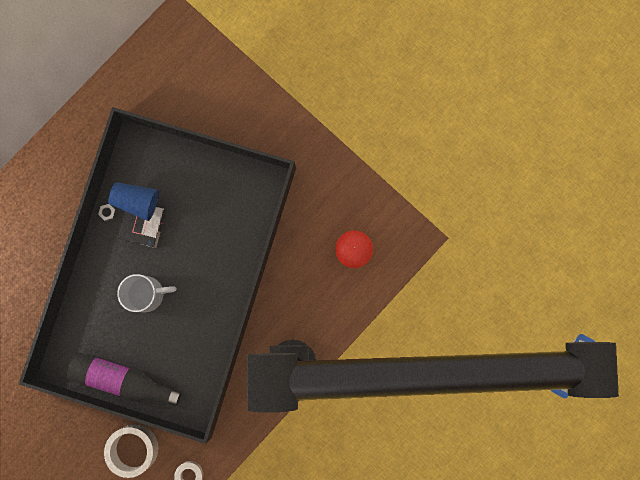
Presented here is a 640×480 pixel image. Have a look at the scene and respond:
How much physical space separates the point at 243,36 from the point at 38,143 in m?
0.97

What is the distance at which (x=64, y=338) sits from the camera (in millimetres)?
1652

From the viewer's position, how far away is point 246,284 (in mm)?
1656

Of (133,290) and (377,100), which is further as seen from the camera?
(377,100)

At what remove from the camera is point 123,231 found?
5.395ft

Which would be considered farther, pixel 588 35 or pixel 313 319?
pixel 588 35

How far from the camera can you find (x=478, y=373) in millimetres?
1189

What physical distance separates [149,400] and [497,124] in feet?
4.59

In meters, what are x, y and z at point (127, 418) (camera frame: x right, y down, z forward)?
(-0.387, 0.359, 1.562)

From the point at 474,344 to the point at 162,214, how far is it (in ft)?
3.74

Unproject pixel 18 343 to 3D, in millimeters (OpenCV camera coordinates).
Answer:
(-643, 221, 1656)

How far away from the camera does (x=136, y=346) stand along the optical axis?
1648 mm

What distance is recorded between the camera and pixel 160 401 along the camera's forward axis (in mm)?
1635

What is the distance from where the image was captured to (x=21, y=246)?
5.501ft

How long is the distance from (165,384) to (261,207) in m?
0.43

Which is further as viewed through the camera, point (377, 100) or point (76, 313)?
point (377, 100)

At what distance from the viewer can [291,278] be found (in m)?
1.66

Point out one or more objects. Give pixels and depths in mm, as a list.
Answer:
- cup (134,199): 1583 mm
- mug (141,293): 1655 mm
